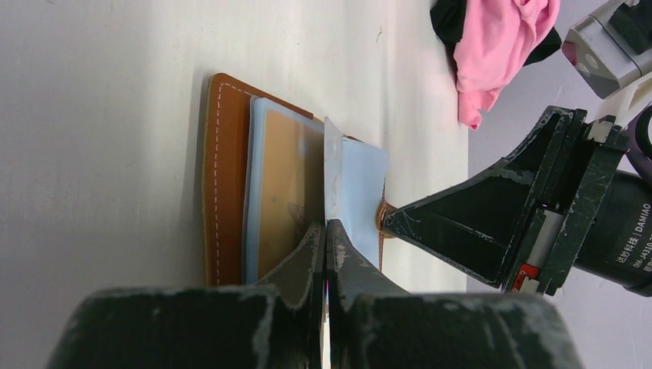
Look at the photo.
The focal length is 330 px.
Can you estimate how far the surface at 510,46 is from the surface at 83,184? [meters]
0.474 m.
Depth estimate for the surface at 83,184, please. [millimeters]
86 mm.
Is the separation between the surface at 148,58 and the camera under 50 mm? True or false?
False.
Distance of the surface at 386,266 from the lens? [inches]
10.2 in.
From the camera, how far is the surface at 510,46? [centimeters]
41.6 cm.
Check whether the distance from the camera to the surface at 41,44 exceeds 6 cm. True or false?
True.
